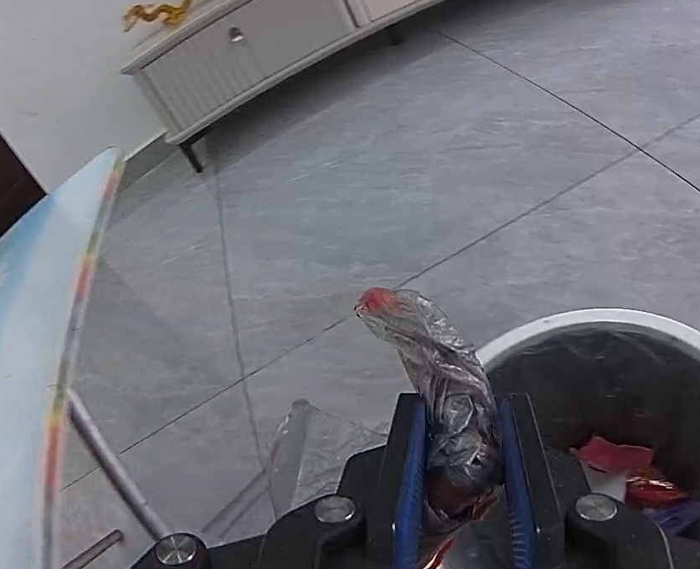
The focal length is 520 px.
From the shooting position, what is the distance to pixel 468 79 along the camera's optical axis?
118.7cm

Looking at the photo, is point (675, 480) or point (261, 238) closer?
point (675, 480)

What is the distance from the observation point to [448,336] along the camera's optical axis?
0.406 feet

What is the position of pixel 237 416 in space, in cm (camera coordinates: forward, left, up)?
(81.0, 18.8, -21.0)

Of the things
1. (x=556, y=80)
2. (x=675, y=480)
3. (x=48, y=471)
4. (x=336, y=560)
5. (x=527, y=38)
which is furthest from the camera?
(x=527, y=38)

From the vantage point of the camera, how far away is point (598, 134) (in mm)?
858

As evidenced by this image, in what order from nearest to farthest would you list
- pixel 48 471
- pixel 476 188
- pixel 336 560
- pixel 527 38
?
pixel 336 560, pixel 48 471, pixel 476 188, pixel 527 38

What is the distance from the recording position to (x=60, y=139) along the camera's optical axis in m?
1.595

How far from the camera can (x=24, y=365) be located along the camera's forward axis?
10.56 inches

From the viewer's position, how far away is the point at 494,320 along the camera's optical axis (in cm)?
70.4

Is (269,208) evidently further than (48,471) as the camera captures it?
Yes

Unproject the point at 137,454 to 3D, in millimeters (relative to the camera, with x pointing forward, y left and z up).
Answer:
(861, 402, -304)

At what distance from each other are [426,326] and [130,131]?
181.6cm

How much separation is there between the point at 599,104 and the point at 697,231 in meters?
0.410

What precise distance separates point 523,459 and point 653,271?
665mm

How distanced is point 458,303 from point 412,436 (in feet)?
2.211

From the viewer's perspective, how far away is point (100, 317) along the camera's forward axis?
1.242 m

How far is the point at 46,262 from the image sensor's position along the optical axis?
35.2 centimetres

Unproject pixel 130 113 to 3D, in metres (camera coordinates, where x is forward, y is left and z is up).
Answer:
(1.621, 0.785, 0.573)

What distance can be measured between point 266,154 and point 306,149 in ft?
0.487

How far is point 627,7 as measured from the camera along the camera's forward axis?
1.160 metres

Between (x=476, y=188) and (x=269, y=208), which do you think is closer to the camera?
(x=476, y=188)

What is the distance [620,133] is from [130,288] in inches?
46.46
